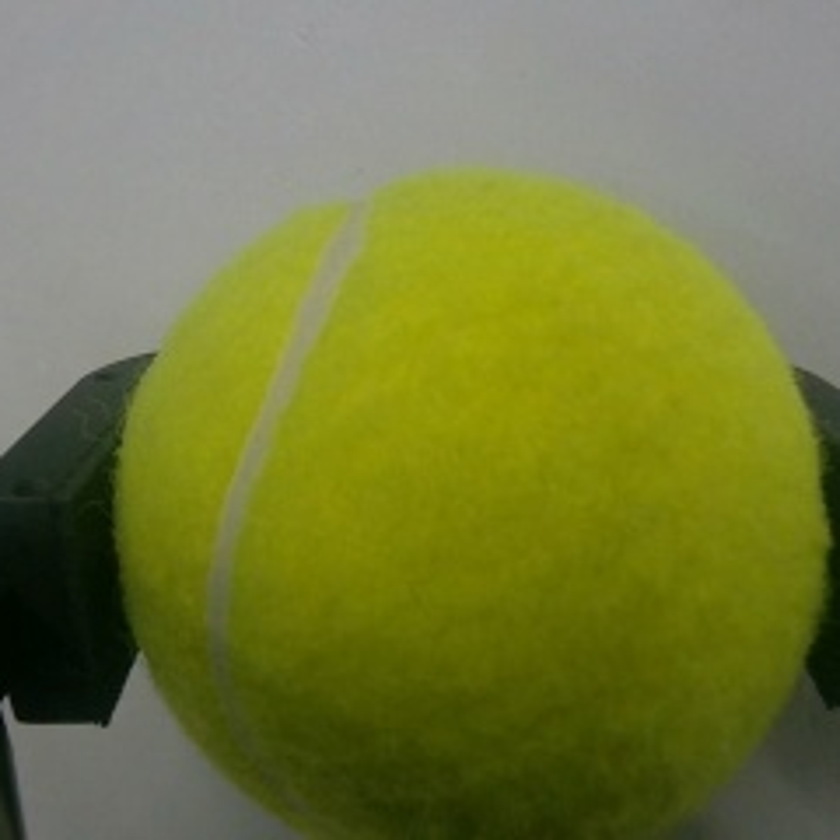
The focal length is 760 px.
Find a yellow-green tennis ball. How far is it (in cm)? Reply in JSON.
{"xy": [474, 519], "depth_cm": 5.9}
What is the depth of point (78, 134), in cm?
15.1
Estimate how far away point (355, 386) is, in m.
0.061
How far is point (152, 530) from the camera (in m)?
0.066
